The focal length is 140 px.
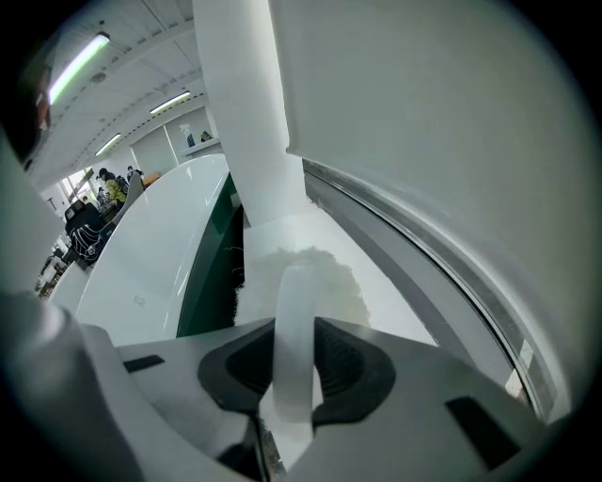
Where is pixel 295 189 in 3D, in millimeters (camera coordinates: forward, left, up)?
(361, 15, 143)

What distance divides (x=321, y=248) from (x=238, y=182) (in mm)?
253

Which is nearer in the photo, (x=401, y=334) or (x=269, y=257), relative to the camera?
(x=401, y=334)

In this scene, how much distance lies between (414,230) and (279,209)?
0.317m

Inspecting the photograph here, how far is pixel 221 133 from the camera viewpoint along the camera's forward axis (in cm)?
24.0

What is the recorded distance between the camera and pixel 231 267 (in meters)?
0.351

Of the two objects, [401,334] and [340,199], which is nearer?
[401,334]

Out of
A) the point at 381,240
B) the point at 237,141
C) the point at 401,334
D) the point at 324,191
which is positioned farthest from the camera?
the point at 324,191

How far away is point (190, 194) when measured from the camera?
596mm

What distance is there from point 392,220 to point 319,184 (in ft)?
0.837

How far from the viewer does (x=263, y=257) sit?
0.298m

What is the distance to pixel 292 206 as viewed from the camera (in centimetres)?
38.4

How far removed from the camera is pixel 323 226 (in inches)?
13.24

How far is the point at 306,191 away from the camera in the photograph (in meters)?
0.459

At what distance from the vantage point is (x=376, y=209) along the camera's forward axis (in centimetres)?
27.6

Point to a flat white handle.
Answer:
(293,344)

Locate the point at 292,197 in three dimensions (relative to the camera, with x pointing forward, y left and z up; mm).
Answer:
(370, 25, 126)

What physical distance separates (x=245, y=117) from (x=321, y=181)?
11.06 inches
